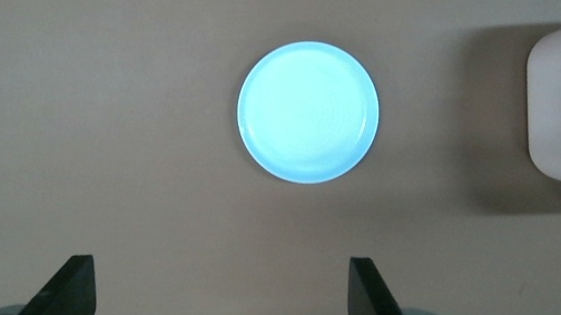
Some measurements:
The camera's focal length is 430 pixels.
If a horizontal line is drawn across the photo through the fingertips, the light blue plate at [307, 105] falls above it.
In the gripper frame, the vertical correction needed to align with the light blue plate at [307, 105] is 1.7 in up.
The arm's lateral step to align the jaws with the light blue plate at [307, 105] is 3.5 in to the right.
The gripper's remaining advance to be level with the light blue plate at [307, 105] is 16.7 in.
